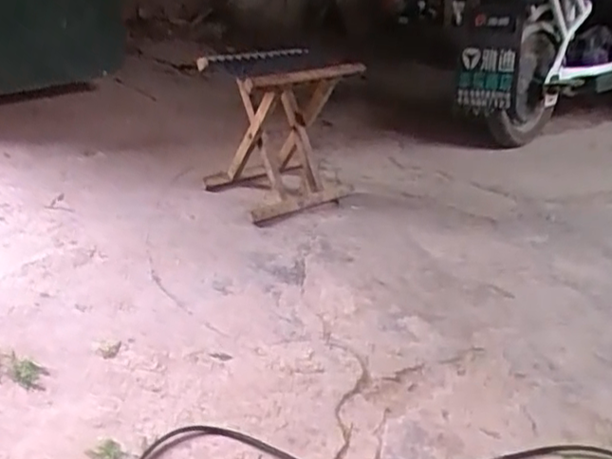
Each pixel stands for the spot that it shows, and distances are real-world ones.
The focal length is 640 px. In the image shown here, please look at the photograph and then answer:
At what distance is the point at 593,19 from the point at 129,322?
2.06m

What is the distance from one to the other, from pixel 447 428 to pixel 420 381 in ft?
0.34

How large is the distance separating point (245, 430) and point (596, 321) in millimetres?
720

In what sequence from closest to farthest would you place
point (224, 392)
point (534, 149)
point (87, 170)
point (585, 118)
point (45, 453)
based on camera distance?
point (45, 453)
point (224, 392)
point (87, 170)
point (534, 149)
point (585, 118)

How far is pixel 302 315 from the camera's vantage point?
117.7 cm

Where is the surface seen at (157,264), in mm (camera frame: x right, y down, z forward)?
(-305, 71, 1308)

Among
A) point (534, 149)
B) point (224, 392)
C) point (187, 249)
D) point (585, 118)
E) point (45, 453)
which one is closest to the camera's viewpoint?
point (45, 453)

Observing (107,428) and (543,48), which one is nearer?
(107,428)

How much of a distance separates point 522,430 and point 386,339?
260 millimetres

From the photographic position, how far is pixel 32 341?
3.476 ft

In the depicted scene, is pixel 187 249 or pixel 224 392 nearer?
pixel 224 392

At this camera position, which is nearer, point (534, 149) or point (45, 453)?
point (45, 453)

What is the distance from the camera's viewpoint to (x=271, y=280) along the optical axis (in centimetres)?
127.0

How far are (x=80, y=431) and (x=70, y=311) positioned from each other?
0.32 metres

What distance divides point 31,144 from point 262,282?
0.91 m

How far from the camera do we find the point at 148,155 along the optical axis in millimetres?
1728

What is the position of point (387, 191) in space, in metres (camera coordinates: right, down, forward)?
(0.211, -0.100, 1.679)

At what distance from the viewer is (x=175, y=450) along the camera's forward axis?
0.89 meters

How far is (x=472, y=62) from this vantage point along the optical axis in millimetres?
2048

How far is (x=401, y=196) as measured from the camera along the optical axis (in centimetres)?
166.5

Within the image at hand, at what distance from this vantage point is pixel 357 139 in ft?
6.72

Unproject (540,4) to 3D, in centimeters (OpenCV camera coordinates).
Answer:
(76.6, -73.8, 214.9)

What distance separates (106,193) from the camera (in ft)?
5.29
